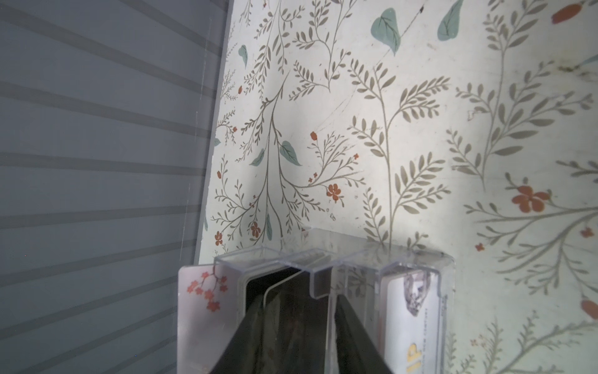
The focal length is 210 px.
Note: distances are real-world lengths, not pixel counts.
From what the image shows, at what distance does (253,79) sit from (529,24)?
0.718 feet

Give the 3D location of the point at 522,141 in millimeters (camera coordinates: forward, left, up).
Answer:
(111, -118, 23)

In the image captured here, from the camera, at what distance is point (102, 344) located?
0.943ft

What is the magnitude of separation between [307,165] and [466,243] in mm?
126

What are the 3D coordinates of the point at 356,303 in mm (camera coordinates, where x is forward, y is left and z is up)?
(115, -31, -59)

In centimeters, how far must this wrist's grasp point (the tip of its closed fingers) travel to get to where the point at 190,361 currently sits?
6.4

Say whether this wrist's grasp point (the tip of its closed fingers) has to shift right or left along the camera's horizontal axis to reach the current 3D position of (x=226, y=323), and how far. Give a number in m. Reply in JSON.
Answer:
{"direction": "left", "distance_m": 0.036}

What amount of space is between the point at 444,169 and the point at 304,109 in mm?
122

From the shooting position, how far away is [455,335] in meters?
0.13

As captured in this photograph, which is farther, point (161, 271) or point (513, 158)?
point (161, 271)

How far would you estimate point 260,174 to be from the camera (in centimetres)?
23.3

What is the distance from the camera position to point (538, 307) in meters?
0.11

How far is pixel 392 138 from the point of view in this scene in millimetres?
150

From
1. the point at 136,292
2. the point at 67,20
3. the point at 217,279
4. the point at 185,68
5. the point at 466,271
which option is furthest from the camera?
the point at 136,292

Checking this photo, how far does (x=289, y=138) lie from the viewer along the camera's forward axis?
0.21 meters

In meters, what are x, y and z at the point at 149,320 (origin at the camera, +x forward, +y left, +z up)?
(0.330, 0.237, -0.196)

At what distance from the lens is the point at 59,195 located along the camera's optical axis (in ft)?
0.73

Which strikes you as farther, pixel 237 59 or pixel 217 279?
pixel 237 59

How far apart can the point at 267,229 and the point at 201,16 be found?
0.28 meters

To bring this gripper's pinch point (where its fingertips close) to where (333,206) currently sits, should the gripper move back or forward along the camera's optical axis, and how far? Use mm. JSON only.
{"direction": "forward", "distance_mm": 84}

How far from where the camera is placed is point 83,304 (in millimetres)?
260

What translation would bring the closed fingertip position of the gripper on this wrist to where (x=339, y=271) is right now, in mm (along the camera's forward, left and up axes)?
(23, -23, 7)

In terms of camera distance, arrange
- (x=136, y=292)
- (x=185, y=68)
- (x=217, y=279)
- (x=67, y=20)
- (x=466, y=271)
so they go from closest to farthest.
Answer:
(x=217, y=279)
(x=466, y=271)
(x=67, y=20)
(x=185, y=68)
(x=136, y=292)

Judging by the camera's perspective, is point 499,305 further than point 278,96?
No

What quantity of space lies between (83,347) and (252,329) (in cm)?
36.4

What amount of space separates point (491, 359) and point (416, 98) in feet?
0.50

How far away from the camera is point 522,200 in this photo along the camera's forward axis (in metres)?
0.11
